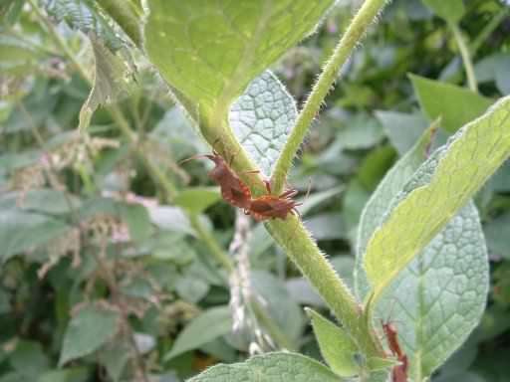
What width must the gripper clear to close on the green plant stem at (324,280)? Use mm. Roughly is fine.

5 mm

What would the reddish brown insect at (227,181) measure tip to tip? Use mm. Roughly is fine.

13 mm

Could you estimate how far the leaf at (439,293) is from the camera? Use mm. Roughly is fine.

261 mm

